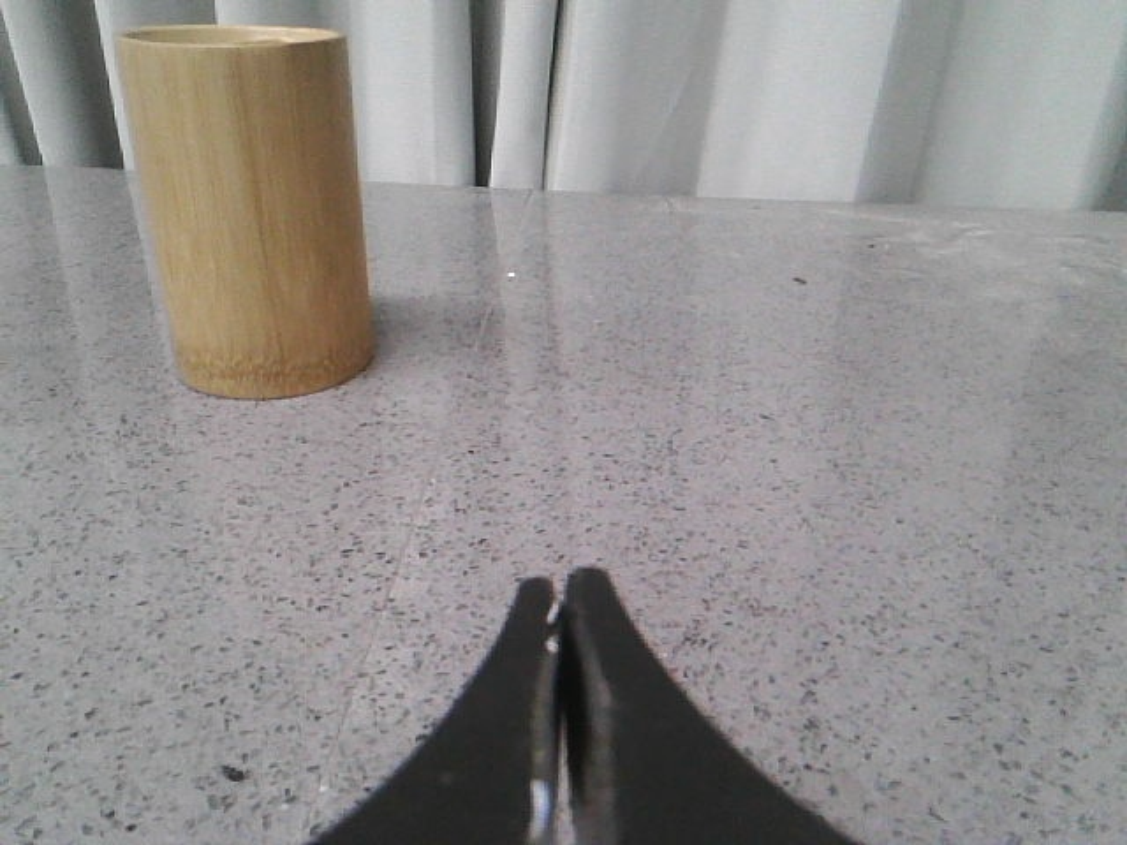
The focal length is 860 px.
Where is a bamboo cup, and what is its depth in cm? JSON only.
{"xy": [240, 110], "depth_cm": 27.4}
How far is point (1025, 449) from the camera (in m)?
0.322
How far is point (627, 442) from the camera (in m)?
0.317
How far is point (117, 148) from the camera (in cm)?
69.5
